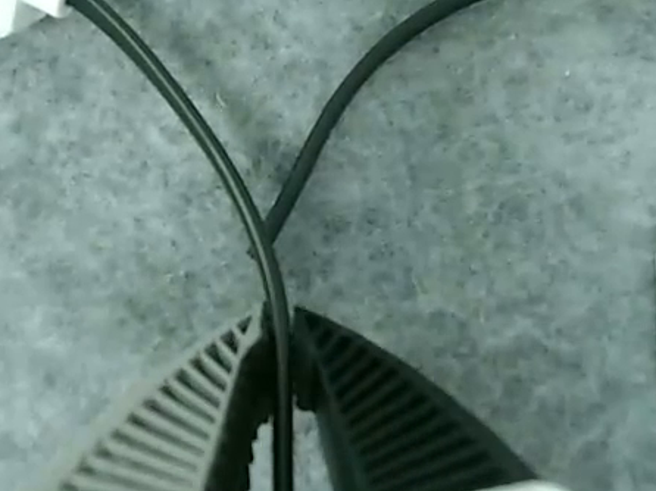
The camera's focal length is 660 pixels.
Comparing pixel (562,431) with pixel (6,25), the object at greater depth is pixel (562,431).
The picture puts pixel (5,233) at a depth of 13.8 cm.
The z-distance from the camera to pixel (225,38) is 14.4 cm.
From the viewpoint of this photo, pixel (372,225) is 14.5 cm away.
The picture puts pixel (427,130) at a depth of 14.7 cm.
Pixel (406,147) appears at a camera distance of 14.6 cm.
A string stretched from pixel (5,233) to pixel (406,147) would measure 8.6 cm.
